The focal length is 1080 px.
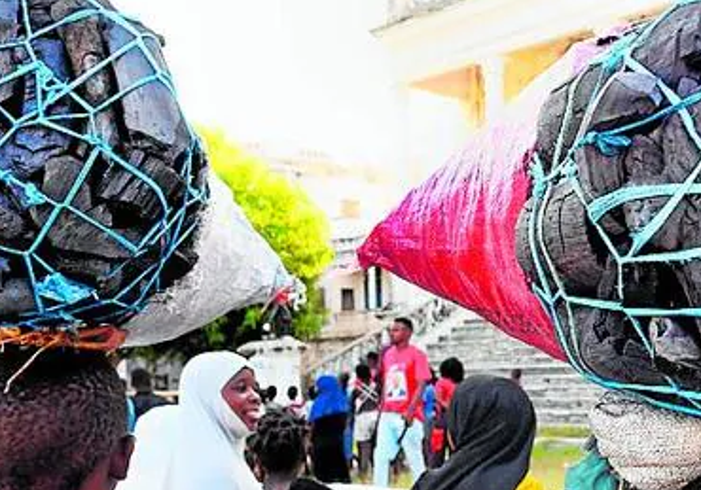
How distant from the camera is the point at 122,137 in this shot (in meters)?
1.55

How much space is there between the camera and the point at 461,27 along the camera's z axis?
84.8ft

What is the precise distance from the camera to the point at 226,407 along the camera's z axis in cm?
375

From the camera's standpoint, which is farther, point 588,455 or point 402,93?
point 402,93

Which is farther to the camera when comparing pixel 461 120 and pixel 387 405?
pixel 461 120

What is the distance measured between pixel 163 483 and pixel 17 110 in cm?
239

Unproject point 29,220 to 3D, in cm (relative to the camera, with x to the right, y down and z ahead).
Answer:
(-44, -3, 149)

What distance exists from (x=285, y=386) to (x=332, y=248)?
1630 centimetres

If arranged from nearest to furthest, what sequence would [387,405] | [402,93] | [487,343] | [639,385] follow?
[639,385]
[387,405]
[487,343]
[402,93]

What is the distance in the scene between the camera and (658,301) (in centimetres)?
121

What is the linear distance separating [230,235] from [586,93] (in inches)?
28.5

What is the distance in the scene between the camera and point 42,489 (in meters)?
1.70

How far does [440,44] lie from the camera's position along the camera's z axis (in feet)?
86.7

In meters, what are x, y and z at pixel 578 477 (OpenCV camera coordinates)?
(0.57, 0.58, 2.66)

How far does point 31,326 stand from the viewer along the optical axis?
164 centimetres

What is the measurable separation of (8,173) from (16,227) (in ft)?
0.25

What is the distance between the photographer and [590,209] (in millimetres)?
1249

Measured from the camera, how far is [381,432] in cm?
1020

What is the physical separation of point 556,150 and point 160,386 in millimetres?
29807

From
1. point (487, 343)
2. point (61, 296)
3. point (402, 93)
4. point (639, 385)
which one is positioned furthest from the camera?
point (402, 93)

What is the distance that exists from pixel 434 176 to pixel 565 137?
0.71 meters

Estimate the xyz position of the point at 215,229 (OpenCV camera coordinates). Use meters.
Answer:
(-0.23, -0.02, 1.80)

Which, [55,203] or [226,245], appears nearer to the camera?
[55,203]
